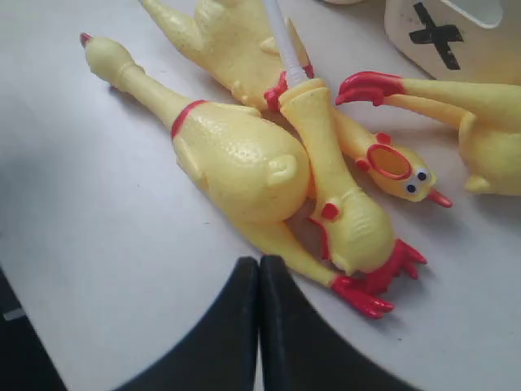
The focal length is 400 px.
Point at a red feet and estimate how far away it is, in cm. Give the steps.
Position in the image: (364, 85)
Edges: (340, 88), (404, 89)
Size in the image = sqrt((404 - 340)^2 + (89 - 88)^2) = 64 px
True size ≈ 4.5 cm
Depth = focal length * true size / size in the image = 400 * 4.5 / 64 = 28.1 cm
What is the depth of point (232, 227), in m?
0.348
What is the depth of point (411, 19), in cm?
34.2
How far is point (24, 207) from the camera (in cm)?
38.0
